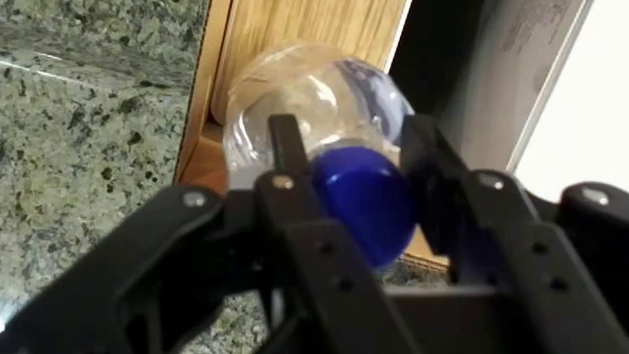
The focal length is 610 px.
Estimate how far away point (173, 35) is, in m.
0.518
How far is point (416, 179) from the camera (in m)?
0.155
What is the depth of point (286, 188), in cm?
12.5
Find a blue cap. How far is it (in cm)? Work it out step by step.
Position in the image: (358, 181)
Edges: (329, 150), (406, 244)
Size in the image = √((406 - 329)² + (244 - 150)²) = 122 px
Real size ≈ 3.0 cm
Depth = focal length · real size / size in the image = 610 · 3.0 / 122 = 15.0 cm
